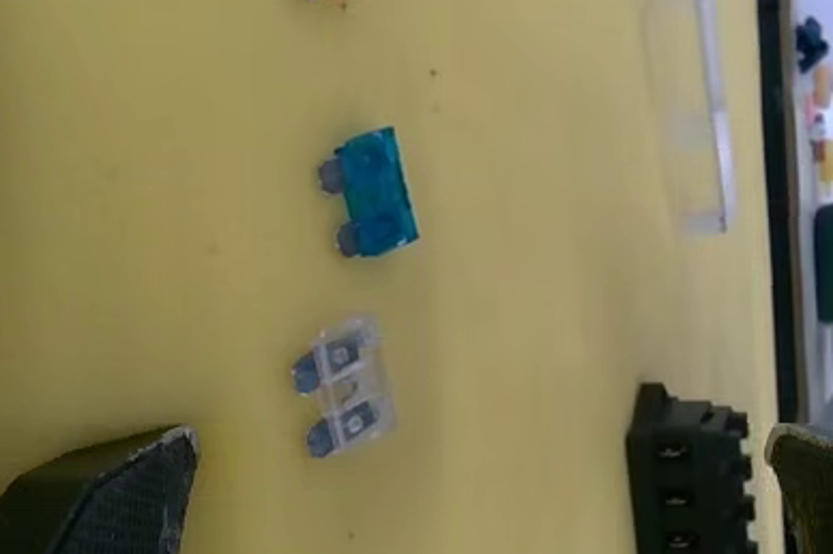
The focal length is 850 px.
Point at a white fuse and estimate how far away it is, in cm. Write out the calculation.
Position in the image: (342, 383)
Edge pixels: (330, 332), (354, 445)
Size in the image = sqrt((354 - 330)^2 + (445 - 332)^2) = 116 px
True size: about 1.7 cm
Distance = focal length * true size / size in the image = 850 * 1.7 / 116 = 12.5 cm
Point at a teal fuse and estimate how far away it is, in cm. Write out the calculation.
Position in the image: (368, 192)
Edge pixels: (353, 138), (380, 253)
Size in the image = sqrt((380 - 353)^2 + (253 - 138)^2) = 118 px
True size: about 1.8 cm
Distance = focal length * true size / size in the image = 850 * 1.8 / 118 = 13.0 cm
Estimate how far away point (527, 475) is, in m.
0.185
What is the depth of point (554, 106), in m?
0.217
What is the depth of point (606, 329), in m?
0.248
